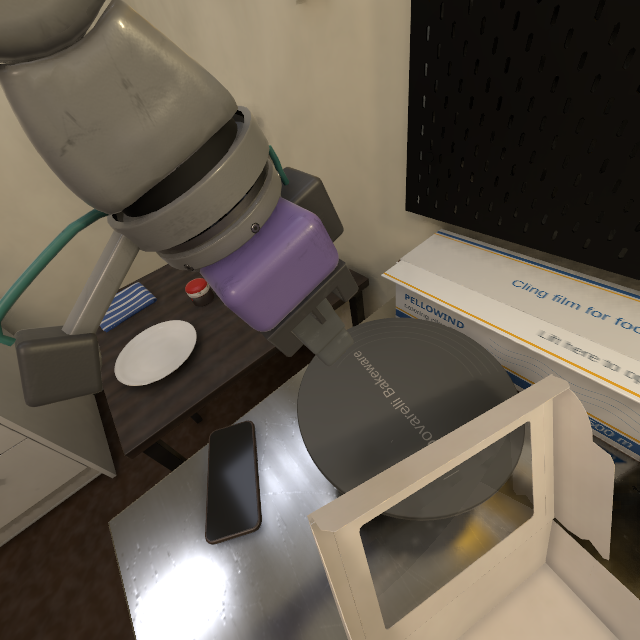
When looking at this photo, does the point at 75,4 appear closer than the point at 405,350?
Yes

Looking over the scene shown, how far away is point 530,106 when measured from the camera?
36.5 centimetres

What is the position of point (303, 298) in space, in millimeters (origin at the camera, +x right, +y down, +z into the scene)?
(-7, -9, 129)

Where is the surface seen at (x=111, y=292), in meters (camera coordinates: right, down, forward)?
(-0.078, -0.010, 0.113)

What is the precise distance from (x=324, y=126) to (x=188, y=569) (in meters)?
0.79

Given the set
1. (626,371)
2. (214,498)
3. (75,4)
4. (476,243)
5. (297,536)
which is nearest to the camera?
(75,4)

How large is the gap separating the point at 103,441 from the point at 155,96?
5.940ft

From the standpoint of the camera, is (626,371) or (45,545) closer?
(626,371)

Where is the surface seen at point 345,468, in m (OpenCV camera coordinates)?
(0.026, 0.149, 0.303)

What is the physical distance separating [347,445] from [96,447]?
152.7 centimetres

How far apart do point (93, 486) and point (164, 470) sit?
0.33 meters

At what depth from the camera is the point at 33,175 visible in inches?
45.41

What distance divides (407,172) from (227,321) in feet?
1.78

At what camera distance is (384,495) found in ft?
0.63

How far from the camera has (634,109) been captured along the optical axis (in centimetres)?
28.6

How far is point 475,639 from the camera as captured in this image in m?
0.28

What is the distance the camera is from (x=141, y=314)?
87.6 centimetres

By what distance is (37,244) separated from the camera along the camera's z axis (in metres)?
1.25

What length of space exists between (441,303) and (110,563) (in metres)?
1.50

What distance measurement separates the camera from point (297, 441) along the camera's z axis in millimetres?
468

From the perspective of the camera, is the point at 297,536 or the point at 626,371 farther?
the point at 297,536

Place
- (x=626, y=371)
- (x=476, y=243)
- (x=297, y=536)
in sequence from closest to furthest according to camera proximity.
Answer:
(x=626, y=371) < (x=297, y=536) < (x=476, y=243)

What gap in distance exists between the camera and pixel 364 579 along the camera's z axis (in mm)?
222
